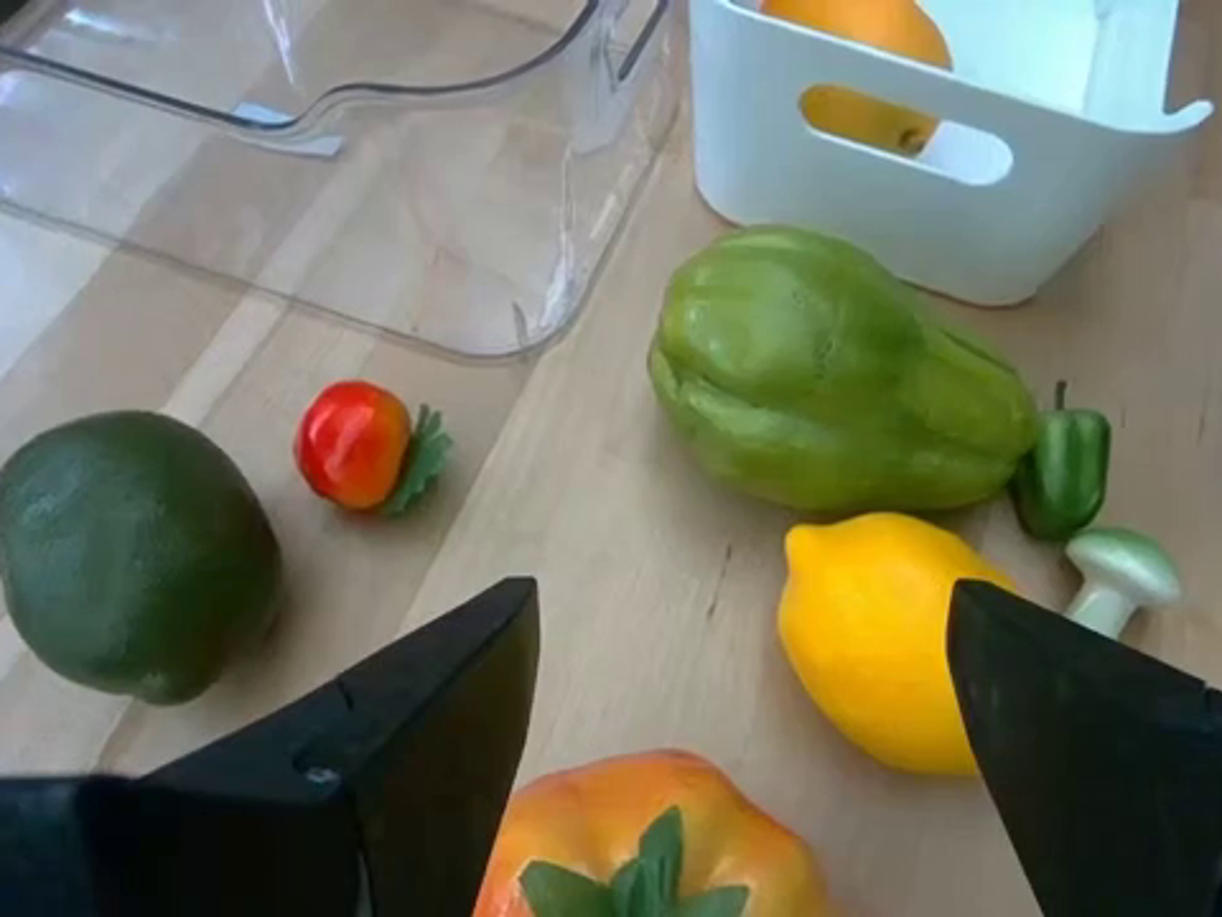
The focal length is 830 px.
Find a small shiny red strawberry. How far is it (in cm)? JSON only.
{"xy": [355, 444], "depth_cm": 20.5}
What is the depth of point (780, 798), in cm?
20.0
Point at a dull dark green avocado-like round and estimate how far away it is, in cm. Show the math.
Pixel: (131, 554)
Opposite edges: (24, 443), (230, 659)
Span in the image = √((230 - 24)² + (659 - 443)²) = 298 px
Real span ≈ 6.6 cm
Depth = focal length · real span / span in the image = 830 · 6.6 / 298 = 18.4 cm
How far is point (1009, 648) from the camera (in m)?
0.090
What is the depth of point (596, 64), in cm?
18.0
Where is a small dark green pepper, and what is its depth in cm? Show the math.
Pixel: (1065, 469)
Opposite edges: (1036, 535), (1094, 410)
Span in the image = √((1094 - 1036)² + (535 - 410)²) = 138 px
Real span ≈ 3.7 cm
Depth = focal length · real span / span in the image = 830 · 3.7 / 138 = 22.3 cm
